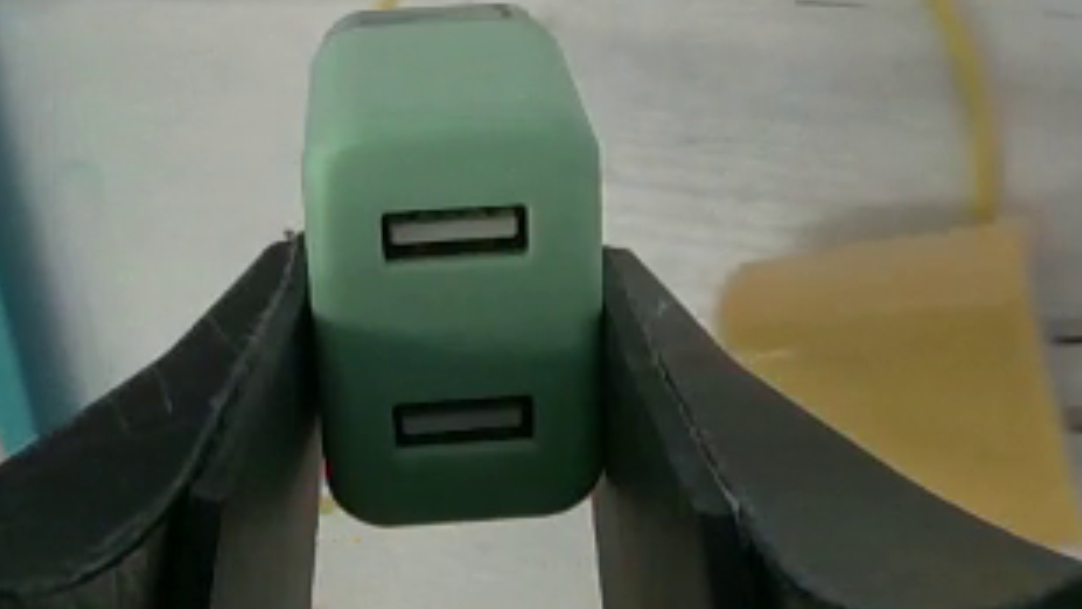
Scanning the photo from the right edge inward, does the green two-port USB block at (449, 274) show up later than the yellow plug at (915, 376)? Yes
Assuming the green two-port USB block at (449, 274) and the yellow plug at (915, 376) were identical in real size, which would cover fewer pixels, the green two-port USB block at (449, 274) or the yellow plug at (915, 376)? The yellow plug
If the yellow plug at (915, 376) had been mistakenly moved to exactly where the green two-port USB block at (449, 274) is, which way would it need to go back in the image, right or left? Right
Suppose a leash fixed at the camera lets a toy go as far as the green two-port USB block at (449, 274) at most. Could the toy get to the yellow plug at (915, 376)? No
